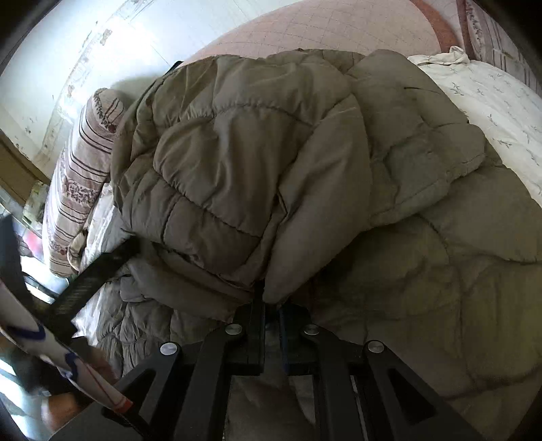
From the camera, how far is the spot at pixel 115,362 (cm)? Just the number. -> 16.0
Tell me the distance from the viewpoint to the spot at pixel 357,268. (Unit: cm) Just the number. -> 10.7
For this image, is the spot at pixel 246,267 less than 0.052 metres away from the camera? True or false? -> False
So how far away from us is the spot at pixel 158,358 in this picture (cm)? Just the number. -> 5.7
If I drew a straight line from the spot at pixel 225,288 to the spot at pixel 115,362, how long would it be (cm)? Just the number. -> 21.0
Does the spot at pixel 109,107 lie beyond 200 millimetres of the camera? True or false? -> True
